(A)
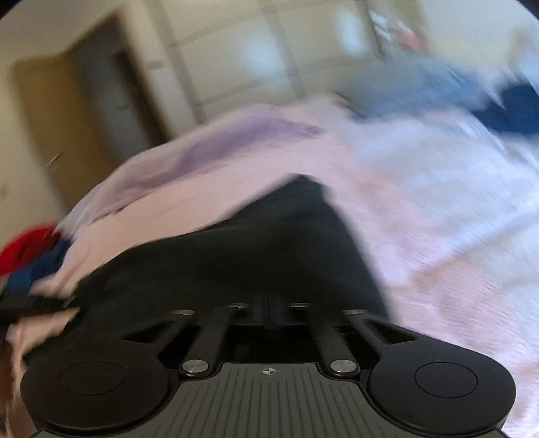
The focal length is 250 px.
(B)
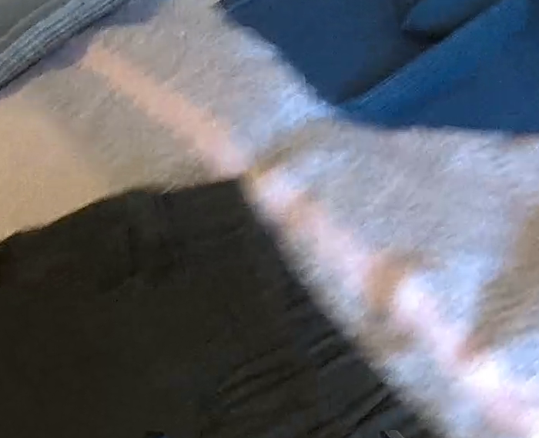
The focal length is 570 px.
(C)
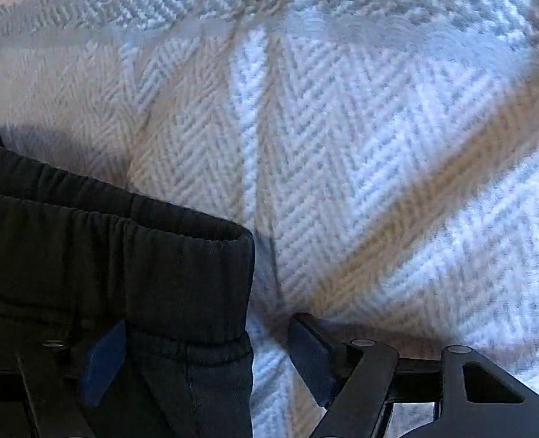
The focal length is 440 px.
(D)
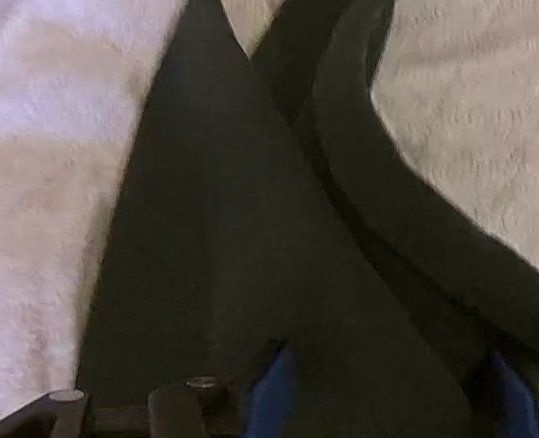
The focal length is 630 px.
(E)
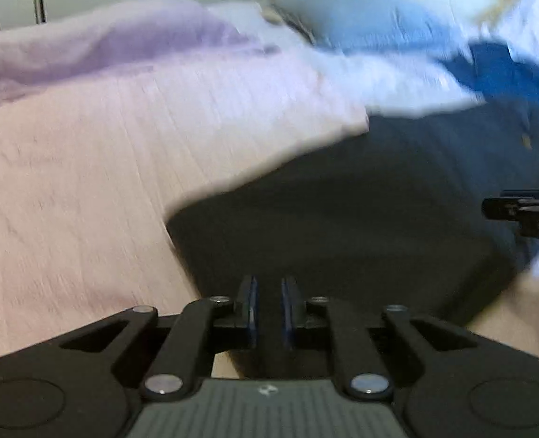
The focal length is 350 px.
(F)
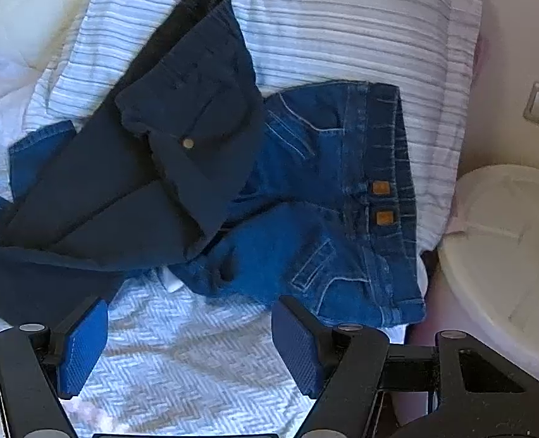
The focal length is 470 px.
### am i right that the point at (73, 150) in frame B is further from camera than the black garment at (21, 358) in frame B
yes

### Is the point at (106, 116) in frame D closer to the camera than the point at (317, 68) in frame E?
yes

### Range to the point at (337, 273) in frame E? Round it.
22cm

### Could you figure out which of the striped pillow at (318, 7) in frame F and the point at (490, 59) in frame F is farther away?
the point at (490, 59) in frame F

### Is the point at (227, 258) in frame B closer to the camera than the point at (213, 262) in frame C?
no

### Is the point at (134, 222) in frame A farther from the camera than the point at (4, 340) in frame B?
yes

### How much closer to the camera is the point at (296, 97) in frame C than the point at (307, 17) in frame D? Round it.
10cm

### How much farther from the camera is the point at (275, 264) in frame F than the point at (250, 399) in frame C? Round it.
44cm

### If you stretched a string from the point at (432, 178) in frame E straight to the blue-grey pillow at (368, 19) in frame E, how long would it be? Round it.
61cm

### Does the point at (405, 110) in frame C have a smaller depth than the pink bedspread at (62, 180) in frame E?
yes

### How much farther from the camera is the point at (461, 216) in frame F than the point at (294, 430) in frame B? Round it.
54cm

